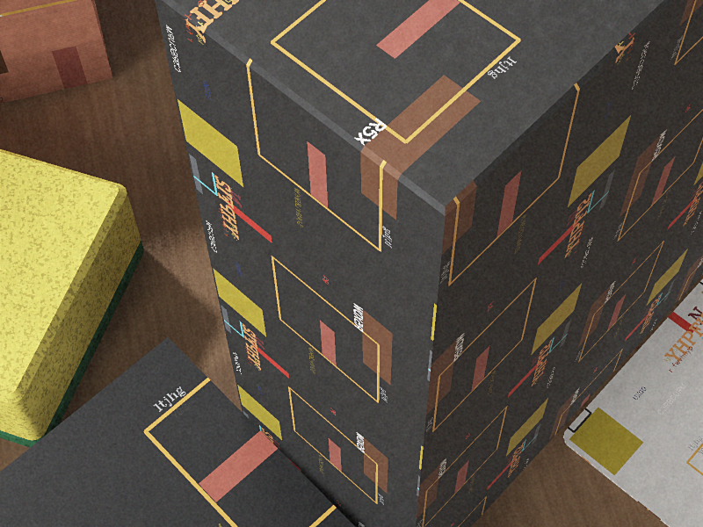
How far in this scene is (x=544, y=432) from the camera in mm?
354

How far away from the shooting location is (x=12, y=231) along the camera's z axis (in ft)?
1.202

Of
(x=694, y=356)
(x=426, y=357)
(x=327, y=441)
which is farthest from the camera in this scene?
(x=694, y=356)

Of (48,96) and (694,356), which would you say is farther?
(48,96)

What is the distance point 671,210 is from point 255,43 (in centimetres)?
13.8

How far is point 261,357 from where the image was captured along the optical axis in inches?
11.71

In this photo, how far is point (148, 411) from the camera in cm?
34.7

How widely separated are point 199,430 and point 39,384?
0.046 metres

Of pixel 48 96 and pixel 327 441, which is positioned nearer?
pixel 327 441

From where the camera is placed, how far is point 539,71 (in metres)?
0.194

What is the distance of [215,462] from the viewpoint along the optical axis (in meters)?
0.339

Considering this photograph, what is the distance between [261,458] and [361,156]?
16.7cm

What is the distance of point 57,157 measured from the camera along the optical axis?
1.385 ft

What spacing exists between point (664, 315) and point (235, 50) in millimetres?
227

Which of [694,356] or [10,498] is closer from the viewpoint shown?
[10,498]

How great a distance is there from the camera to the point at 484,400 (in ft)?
0.899

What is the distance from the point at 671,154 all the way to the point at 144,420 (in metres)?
0.158

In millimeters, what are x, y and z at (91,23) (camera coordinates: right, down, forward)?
(-82, -76, 412)

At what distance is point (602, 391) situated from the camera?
378 mm

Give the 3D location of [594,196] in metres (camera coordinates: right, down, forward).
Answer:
(0.045, -0.012, 0.239)

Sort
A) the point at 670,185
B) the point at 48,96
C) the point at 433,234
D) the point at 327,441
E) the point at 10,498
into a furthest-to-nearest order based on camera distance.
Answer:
the point at 48,96 > the point at 10,498 > the point at 327,441 > the point at 670,185 > the point at 433,234

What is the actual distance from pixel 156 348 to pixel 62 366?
1.15 inches

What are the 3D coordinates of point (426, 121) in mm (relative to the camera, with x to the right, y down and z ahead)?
(11, -21, 190)
